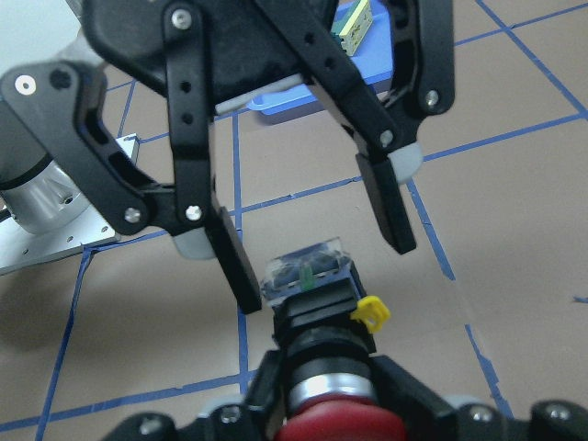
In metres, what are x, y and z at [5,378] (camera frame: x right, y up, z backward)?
(-0.374, -0.204, -0.545)

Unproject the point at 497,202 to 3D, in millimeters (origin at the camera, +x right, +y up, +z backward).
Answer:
(236, 21, -501)

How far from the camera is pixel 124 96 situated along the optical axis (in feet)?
3.06

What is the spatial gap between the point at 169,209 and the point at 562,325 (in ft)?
1.31

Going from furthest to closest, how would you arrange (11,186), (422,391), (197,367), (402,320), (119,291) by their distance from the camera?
(11,186) → (119,291) → (197,367) → (402,320) → (422,391)

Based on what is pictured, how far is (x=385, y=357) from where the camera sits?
0.466 feet

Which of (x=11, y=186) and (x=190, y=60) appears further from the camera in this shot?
(x=11, y=186)

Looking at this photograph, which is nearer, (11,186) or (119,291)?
(119,291)

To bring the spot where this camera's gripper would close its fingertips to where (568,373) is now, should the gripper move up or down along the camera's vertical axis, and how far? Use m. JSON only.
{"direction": "down", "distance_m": 0.077}

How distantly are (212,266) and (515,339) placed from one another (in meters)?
0.36

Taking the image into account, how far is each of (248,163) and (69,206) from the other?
29.3 centimetres

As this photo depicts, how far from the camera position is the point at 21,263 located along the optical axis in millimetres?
660

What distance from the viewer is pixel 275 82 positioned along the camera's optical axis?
13.6 centimetres

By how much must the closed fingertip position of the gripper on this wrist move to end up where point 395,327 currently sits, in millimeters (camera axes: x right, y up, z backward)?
(91, -53, -283)

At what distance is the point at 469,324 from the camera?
1.390ft

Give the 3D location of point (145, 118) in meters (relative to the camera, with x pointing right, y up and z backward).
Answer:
(-0.298, 0.204, -0.849)

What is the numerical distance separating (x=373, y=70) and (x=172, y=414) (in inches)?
23.66

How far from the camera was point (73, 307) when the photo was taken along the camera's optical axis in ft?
1.93

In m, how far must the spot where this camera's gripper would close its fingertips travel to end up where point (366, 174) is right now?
0.08

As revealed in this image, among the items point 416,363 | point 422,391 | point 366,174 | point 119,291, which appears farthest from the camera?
point 119,291

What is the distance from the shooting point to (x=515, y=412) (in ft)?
1.20

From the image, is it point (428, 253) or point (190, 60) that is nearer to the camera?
point (190, 60)

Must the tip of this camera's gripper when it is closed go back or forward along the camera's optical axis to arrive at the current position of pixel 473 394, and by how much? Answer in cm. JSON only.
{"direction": "forward", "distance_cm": 22.5}

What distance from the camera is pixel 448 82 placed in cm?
14.6

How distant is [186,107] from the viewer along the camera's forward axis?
131mm

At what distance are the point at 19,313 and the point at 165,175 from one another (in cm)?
29.3

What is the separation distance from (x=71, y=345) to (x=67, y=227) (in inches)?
8.44
